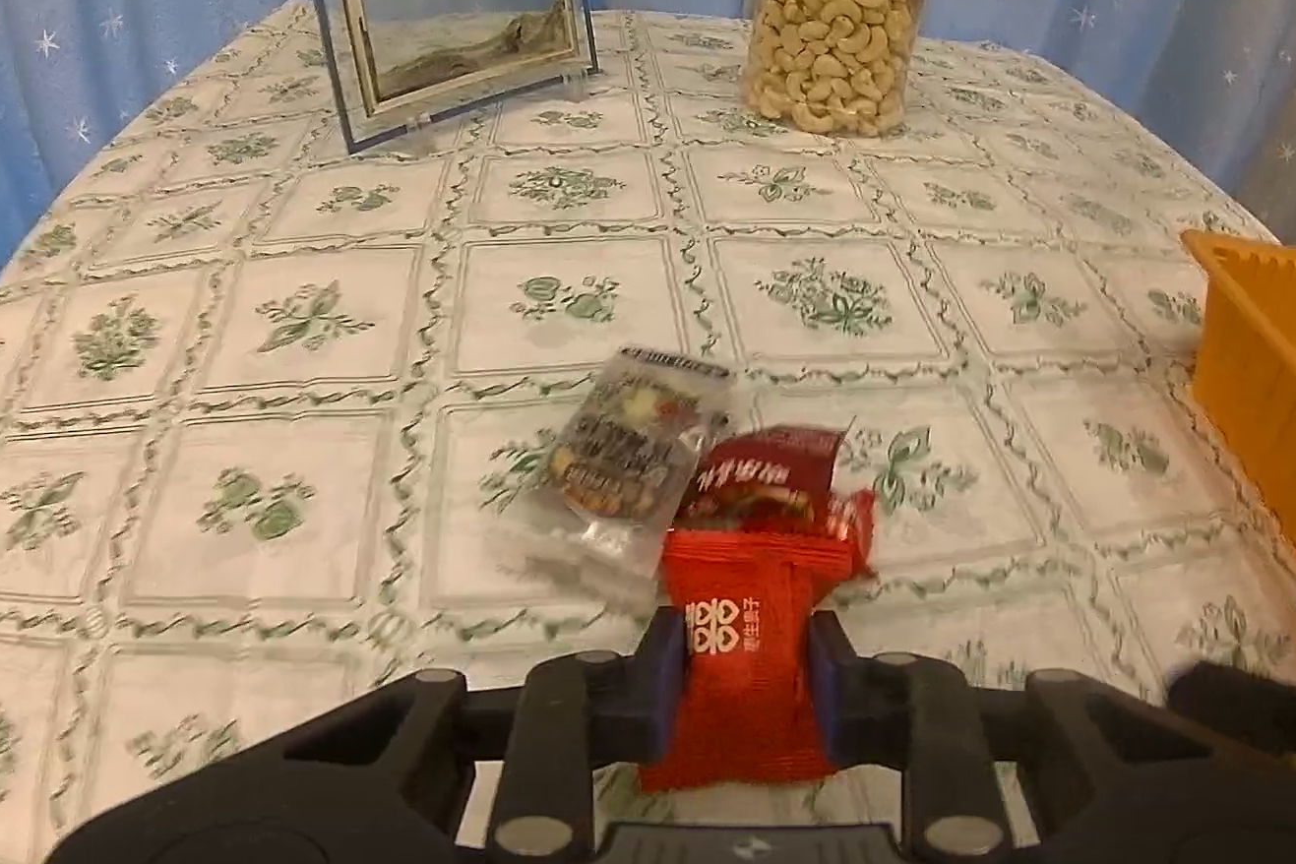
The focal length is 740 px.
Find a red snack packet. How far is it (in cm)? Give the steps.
Location: (749, 590)
Opposite edges: (736, 781), (759, 532)
Size in the image = √((759 - 736)² + (781 - 532)²) = 250 px
Real size ≈ 5.4 cm
Depth = focal length × real size / size in the image = 740 × 5.4 / 250 = 16.0 cm
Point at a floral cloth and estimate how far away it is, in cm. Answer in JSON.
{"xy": [274, 368], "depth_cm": 22.2}
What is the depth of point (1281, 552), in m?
0.23
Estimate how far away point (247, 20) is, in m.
0.49
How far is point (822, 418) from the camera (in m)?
0.24
